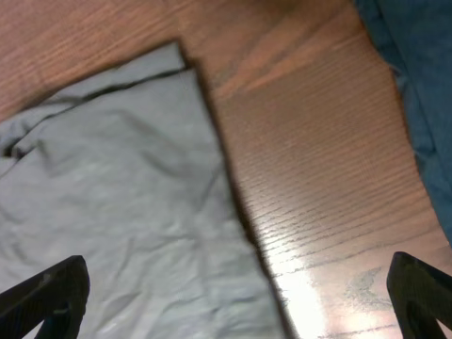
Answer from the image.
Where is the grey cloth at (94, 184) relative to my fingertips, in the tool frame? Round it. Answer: left 14 cm / down 6 cm / forward 18 cm
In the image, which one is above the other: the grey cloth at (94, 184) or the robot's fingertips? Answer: the grey cloth at (94, 184)
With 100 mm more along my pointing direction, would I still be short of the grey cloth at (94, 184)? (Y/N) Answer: Y
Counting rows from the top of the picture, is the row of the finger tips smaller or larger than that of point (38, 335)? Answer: smaller
